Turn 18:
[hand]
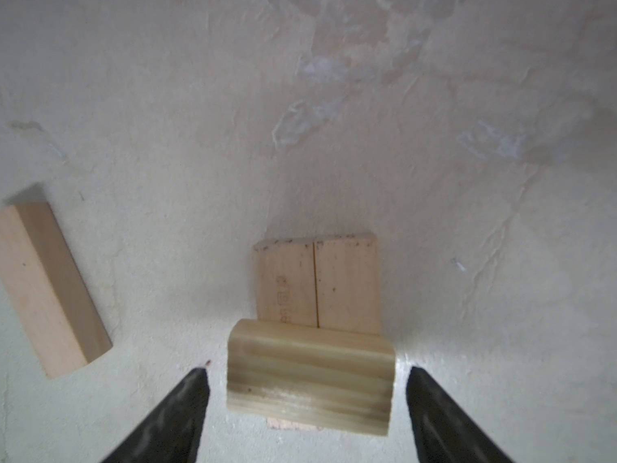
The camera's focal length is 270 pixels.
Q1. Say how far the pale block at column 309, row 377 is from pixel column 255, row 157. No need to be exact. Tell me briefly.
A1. About 8 centimetres apart.

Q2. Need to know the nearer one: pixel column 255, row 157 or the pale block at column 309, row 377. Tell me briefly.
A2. The pale block at column 309, row 377 is closer.

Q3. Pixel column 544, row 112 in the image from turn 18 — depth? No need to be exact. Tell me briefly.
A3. 10 centimetres or so.

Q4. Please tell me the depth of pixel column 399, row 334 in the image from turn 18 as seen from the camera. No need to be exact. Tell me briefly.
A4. Maybe 12 centimetres.

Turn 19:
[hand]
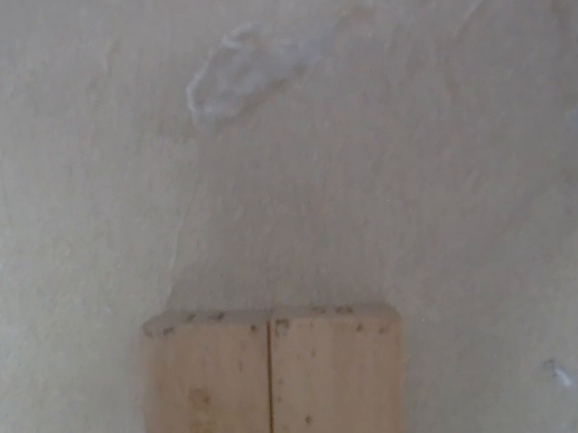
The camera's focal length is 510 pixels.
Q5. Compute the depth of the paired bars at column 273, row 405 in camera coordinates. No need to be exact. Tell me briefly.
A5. 9 centimetres from the camera.

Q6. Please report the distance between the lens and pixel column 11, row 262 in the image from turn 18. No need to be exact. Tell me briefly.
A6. Pixel column 11, row 262 in the image from turn 18 sits about 12 centimetres away.

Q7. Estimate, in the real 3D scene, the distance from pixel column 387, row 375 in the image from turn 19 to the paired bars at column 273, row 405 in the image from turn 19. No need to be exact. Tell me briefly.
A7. They're about 2 centimetres apart.

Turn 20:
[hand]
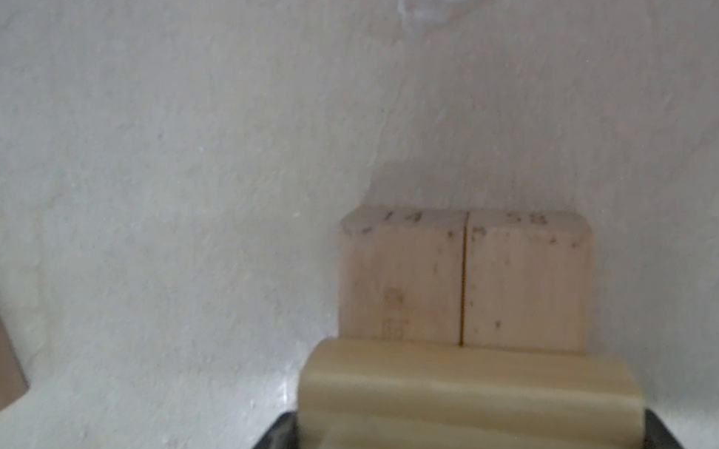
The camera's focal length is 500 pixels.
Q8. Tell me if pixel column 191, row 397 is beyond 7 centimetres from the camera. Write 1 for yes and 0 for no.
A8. 1

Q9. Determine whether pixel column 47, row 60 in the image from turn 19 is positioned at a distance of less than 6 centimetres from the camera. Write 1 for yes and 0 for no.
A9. 0

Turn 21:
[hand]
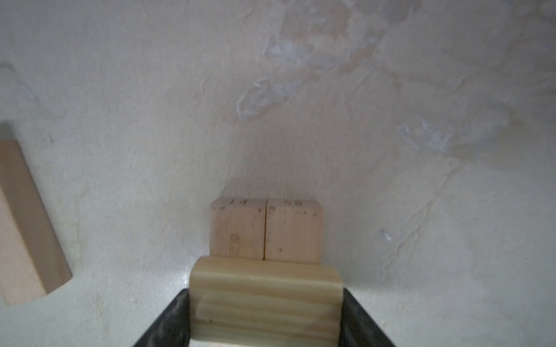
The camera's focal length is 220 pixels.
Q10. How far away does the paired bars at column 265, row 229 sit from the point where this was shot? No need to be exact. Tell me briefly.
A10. I'd estimate 10 centimetres.

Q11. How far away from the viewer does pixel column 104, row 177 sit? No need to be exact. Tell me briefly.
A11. Its depth is about 11 centimetres.

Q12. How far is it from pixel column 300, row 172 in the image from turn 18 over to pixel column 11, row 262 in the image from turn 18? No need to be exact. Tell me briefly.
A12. I'd say 14 centimetres.

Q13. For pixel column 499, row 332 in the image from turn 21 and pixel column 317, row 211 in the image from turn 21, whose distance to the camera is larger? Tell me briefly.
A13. I'd go with pixel column 499, row 332 in the image from turn 21.

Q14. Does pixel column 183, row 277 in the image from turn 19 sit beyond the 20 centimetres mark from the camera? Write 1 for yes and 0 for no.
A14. 0

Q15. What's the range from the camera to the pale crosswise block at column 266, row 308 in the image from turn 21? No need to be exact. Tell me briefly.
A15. Looks like 9 centimetres.

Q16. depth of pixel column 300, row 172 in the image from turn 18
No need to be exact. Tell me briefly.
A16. 12 centimetres, roughly.

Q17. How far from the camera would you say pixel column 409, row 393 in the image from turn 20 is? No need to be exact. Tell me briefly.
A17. Its depth is about 9 centimetres.

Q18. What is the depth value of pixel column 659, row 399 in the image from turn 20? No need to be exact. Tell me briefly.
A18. Pixel column 659, row 399 in the image from turn 20 sits about 11 centimetres away.

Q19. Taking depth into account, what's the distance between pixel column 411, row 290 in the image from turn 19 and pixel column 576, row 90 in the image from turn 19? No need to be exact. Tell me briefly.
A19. Approximately 5 centimetres.

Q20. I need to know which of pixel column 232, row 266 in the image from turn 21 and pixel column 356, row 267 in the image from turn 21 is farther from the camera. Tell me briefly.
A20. Pixel column 356, row 267 in the image from turn 21 is more distant.

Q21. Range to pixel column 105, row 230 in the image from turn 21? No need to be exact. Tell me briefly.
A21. 11 centimetres or so.

